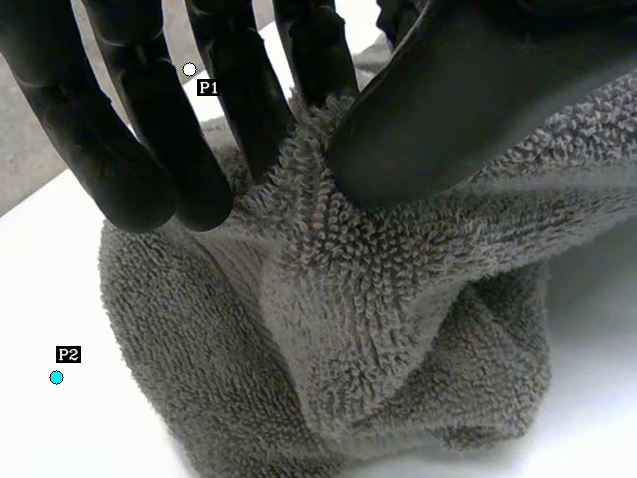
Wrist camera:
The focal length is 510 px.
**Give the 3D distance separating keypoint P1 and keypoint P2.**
53.3 cm

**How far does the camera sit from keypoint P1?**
76.9 cm

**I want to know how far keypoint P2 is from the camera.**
38.3 cm

